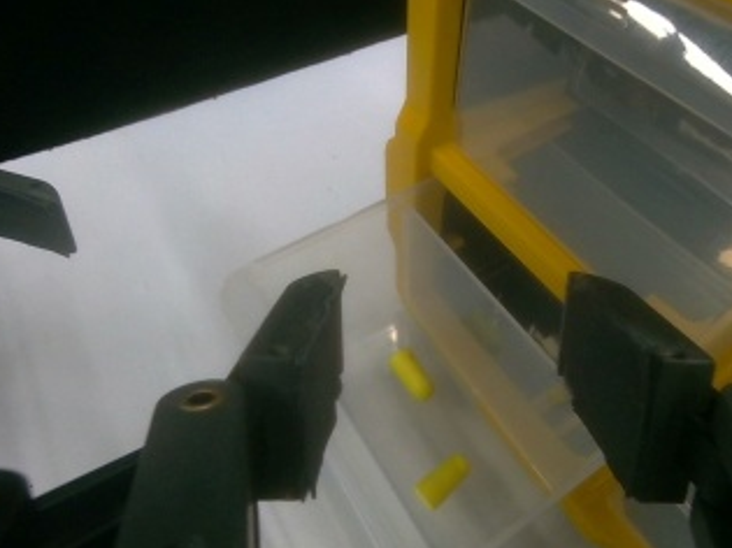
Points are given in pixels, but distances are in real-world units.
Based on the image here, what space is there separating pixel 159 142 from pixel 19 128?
11.5cm

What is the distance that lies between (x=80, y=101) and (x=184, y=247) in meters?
0.183

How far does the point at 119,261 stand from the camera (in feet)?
1.055

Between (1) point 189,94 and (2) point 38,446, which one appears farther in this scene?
(1) point 189,94

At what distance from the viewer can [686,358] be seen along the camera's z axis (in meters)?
0.068

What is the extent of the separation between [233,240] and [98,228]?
0.089 meters

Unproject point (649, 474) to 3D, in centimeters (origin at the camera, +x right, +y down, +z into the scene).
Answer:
(4.3, 3.1, 7.3)

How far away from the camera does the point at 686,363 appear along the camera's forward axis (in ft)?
0.223

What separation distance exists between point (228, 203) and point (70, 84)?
17.5 cm

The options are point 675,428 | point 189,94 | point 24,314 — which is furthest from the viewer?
point 189,94

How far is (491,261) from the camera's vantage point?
0.194m

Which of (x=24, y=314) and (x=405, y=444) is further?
(x=24, y=314)

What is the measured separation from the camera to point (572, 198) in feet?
0.494

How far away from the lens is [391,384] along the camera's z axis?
262 millimetres

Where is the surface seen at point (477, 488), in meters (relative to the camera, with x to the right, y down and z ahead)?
(0.052, 0.099, 0.229)

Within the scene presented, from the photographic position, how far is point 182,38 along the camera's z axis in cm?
41.2

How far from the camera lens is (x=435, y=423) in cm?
24.8

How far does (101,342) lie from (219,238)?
9.0cm

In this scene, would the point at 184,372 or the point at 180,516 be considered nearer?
the point at 180,516

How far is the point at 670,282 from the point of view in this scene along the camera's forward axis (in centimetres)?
13.2

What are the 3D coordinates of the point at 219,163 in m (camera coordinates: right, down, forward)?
(-0.104, -0.080, 0.373)

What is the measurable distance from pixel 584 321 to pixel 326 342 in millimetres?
48

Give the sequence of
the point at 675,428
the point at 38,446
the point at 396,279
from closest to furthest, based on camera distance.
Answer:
the point at 675,428 → the point at 396,279 → the point at 38,446
